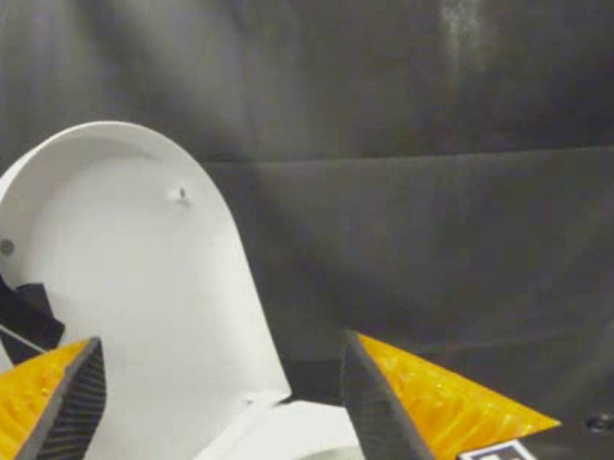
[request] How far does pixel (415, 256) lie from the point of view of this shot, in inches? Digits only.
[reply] 28.7
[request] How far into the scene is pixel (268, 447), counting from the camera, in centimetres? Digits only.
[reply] 47.1
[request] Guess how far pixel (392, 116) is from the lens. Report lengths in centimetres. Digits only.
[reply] 67.8
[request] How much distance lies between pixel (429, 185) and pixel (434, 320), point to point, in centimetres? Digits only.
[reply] 24.7
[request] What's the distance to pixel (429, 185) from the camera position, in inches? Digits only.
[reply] 27.7
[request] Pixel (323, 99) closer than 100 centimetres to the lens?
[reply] Yes.
